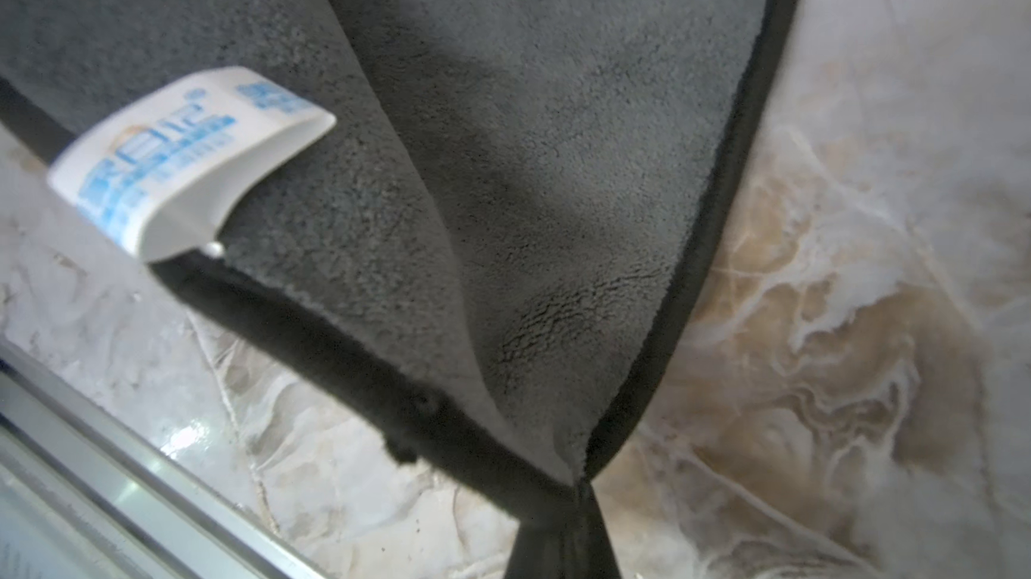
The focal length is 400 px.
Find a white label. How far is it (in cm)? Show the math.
Pixel: (184, 163)
Endpoints: (104, 234), (261, 75)
Span in the image = sqrt((261 - 104)^2 + (234 - 75)^2) = 223 px
Real span ≈ 3.8 cm
Distance = focal length * real span / span in the image = 400 * 3.8 / 223 = 6.8 cm
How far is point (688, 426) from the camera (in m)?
0.119
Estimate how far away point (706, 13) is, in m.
0.109
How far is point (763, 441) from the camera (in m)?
0.114
